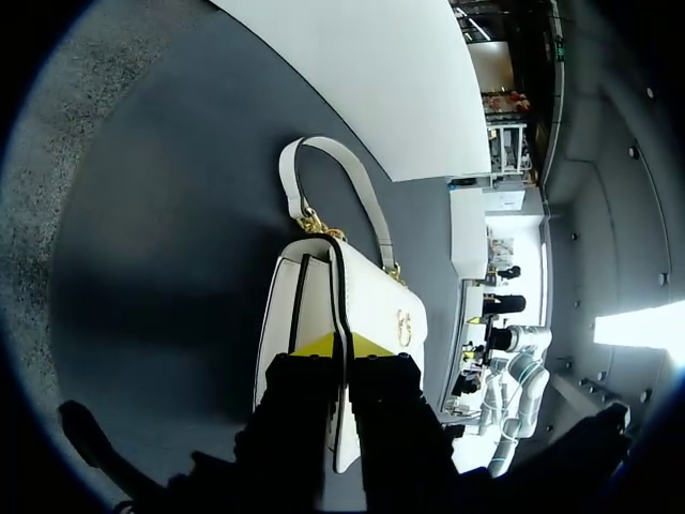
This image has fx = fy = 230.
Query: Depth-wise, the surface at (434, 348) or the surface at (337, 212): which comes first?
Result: The surface at (337, 212)
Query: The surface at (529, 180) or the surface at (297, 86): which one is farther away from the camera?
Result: The surface at (529, 180)
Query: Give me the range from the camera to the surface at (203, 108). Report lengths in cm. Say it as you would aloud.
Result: Ten centimetres
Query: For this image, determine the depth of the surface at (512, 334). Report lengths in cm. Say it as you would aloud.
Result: Fifty-two centimetres
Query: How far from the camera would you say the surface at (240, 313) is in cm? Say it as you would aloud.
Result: Thirteen centimetres
